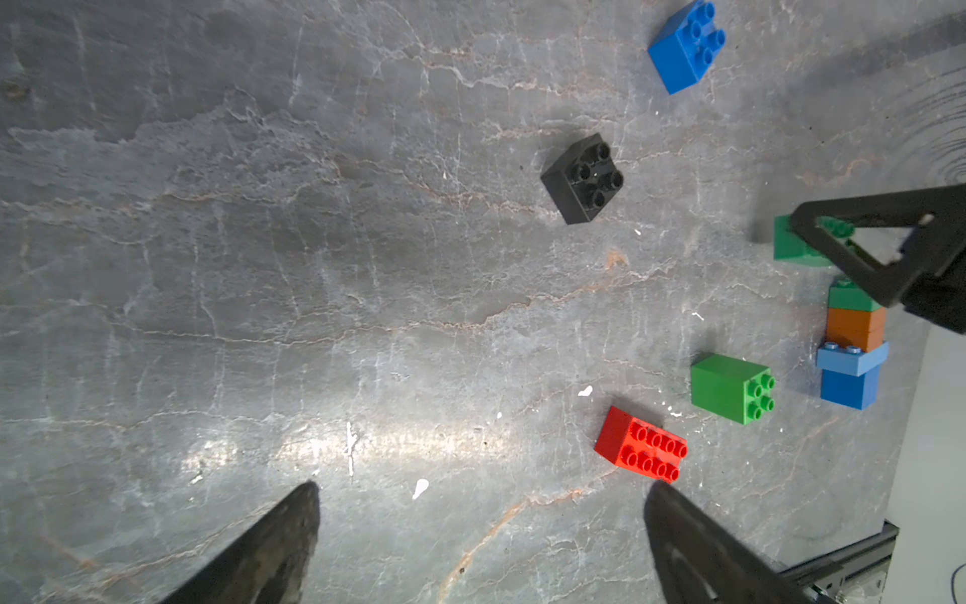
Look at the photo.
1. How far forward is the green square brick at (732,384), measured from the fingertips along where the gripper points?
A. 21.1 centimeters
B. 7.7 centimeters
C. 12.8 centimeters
C. 12.8 centimeters
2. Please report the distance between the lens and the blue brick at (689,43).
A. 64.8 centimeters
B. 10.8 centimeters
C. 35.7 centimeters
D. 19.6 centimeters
D. 19.6 centimeters
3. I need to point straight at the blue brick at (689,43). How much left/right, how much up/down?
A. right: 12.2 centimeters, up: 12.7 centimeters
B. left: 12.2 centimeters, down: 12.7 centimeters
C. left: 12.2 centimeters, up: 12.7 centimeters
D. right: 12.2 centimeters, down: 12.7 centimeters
A. right: 12.2 centimeters, up: 12.7 centimeters
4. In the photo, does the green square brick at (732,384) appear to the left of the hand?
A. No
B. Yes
A. No
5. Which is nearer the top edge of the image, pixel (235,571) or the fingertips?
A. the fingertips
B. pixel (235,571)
A. the fingertips
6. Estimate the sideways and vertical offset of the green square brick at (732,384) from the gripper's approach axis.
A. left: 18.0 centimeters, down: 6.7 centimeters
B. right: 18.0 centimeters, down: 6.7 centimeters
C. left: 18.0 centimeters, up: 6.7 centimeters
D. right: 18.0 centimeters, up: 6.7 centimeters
B. right: 18.0 centimeters, down: 6.7 centimeters
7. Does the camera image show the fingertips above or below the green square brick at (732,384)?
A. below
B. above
A. below
